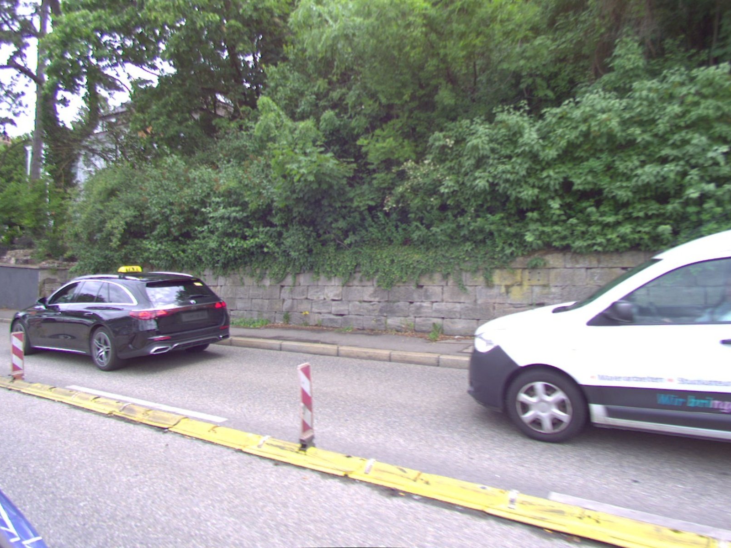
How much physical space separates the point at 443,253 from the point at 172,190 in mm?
8066

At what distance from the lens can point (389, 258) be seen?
29.7ft

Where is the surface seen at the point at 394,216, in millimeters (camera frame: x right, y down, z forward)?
(593, -1173, 9568)

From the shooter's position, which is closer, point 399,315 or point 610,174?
point 610,174

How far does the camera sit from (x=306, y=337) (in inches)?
345

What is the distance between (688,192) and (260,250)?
27.1ft

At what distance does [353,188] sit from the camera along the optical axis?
31.6 ft

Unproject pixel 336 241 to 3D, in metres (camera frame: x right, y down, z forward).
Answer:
(-0.62, -0.68, 9.77)

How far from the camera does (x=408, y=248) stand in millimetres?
8986

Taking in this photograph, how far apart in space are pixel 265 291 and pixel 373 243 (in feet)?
10.1

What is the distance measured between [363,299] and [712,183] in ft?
19.4

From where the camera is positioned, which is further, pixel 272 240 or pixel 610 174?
pixel 272 240

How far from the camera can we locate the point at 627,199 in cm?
699

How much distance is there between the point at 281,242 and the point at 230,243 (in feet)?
3.98

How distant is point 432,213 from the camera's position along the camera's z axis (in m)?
8.60

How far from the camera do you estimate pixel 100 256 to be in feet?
46.4

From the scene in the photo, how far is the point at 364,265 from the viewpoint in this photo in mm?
9240

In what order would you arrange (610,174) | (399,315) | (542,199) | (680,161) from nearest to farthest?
(680,161) < (610,174) < (542,199) < (399,315)

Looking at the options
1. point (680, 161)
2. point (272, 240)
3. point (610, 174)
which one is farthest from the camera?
point (272, 240)

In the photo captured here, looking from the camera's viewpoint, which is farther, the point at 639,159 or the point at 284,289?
the point at 284,289

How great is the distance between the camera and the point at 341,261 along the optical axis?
31.7 feet

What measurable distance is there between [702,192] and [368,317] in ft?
18.9

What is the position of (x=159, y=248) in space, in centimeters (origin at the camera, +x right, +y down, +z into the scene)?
(-551, -66, 1206)
